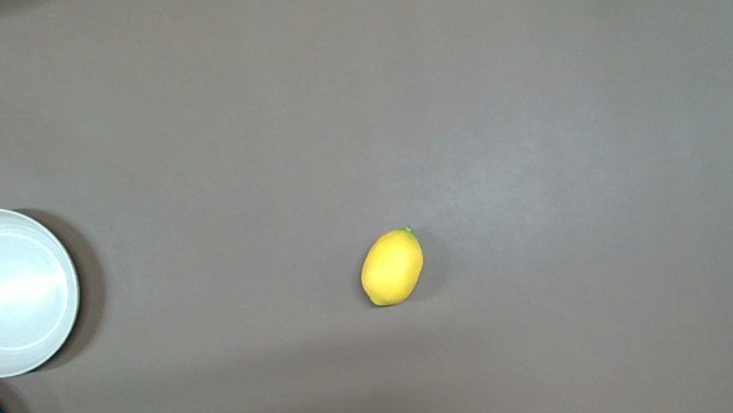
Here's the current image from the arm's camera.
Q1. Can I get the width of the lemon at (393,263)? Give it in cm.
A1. Around 6.0 centimeters, I'd say.

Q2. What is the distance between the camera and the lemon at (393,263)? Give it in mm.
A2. Its depth is about 540 millimeters.

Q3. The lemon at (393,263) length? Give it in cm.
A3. around 8.8 centimeters

